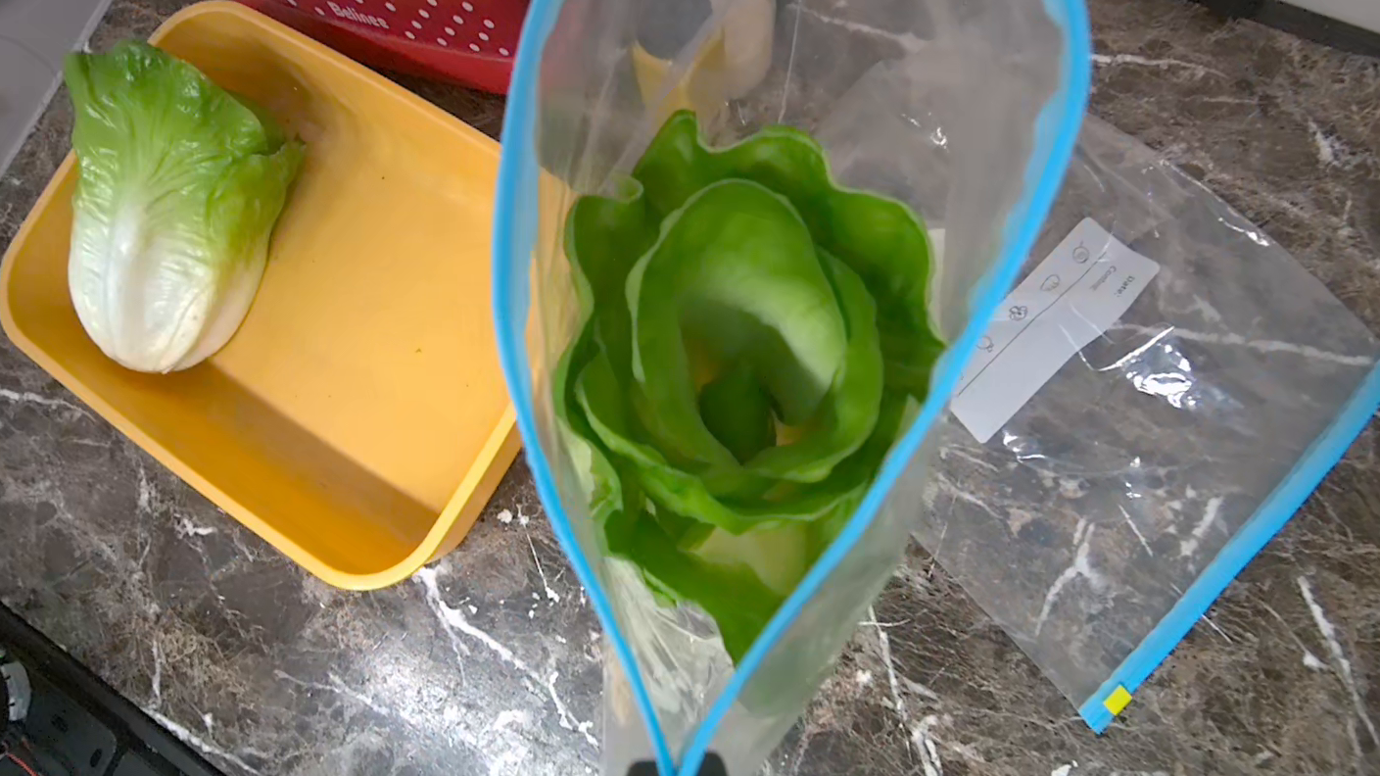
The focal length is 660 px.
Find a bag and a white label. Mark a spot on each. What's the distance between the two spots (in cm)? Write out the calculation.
Bag: pixel (1209, 380), depth ≈ 38.6 cm
White label: pixel (1078, 290), depth ≈ 40.3 cm
Difference across the image ≈ 8.5 cm
Depth difference = 40.3 − 38.6 = 1.7 cm
Distance = √(difference across the image² + depth difference²) = √(8.5² + 1.7²) = 8.7 cm
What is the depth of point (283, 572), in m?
0.439
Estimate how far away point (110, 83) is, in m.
0.380
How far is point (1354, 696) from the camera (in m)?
0.353
